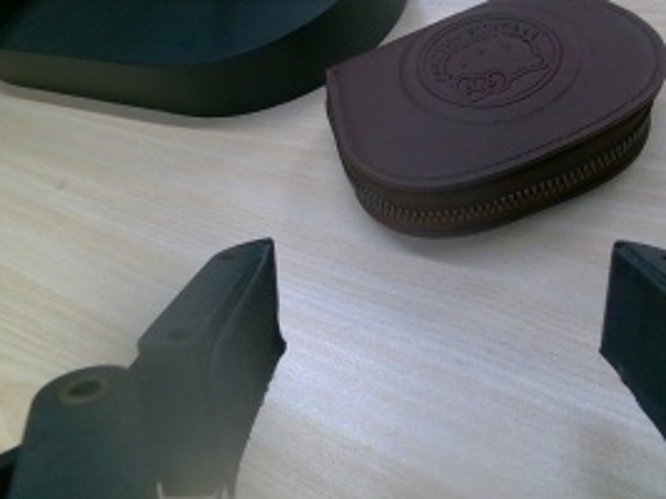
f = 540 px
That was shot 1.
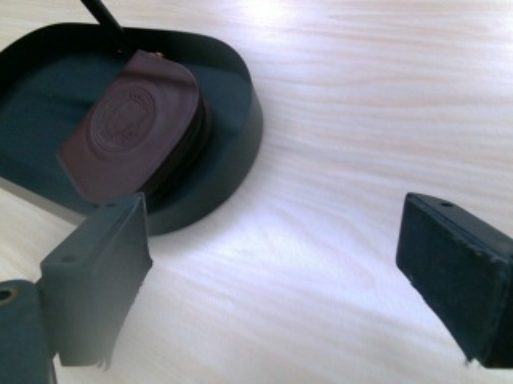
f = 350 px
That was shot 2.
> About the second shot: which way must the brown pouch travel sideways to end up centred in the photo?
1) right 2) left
1
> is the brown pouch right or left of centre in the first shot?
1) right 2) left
1
